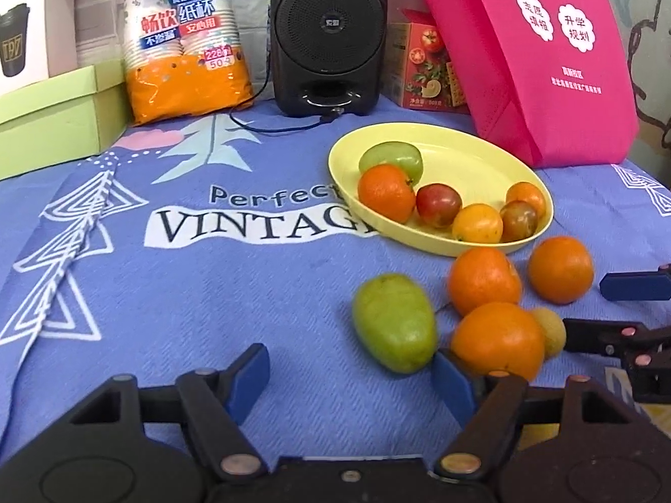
**Question:** To centre the pink bag at (521, 9) by trimming the frame, which side should I trim, right or left?
[A] left
[B] right
**Answer:** [A] left

**Question:** If every pixel's y were replaced by height minus y, which side would the pink bag at (521, 9) land on, right or left?
[A] left
[B] right
**Answer:** [B] right

**Question:** Which direction, left or right, would you tug the yellow plate at (481, 171) to get it farther from the middle of the image?
[A] left
[B] right
**Answer:** [B] right

